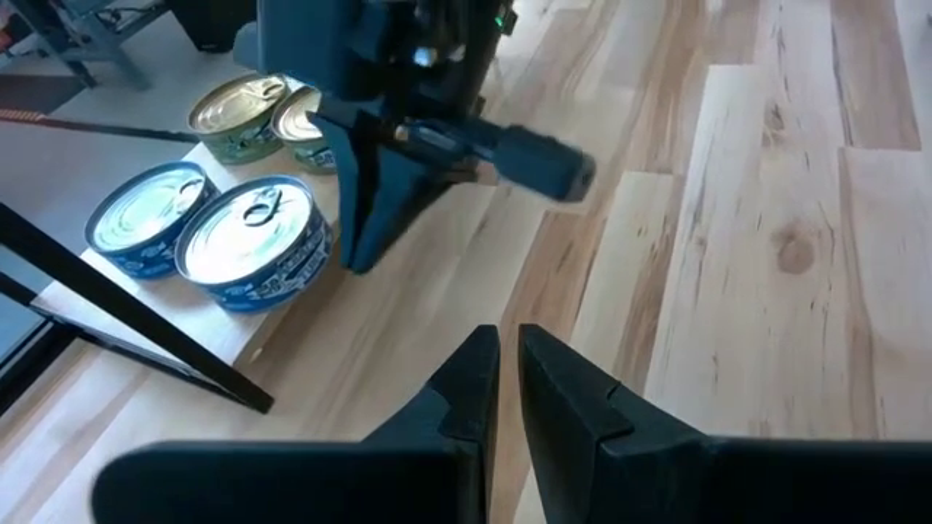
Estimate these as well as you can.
To get to the blue-sided tin at <257, 239>, what vertical direction in the photo does the gold-lidded tin at <230, 115> need to move in?
A. down
B. up
-> A
Is the blue-sided tin at <257, 239> under 10 centimetres wide?
A. No
B. Yes
-> B
in the photo, does the gold-lidded tin at <230, 115> have to go down or up to get to the blue-labelled tin at <140, 217>?
A. down
B. up
-> A
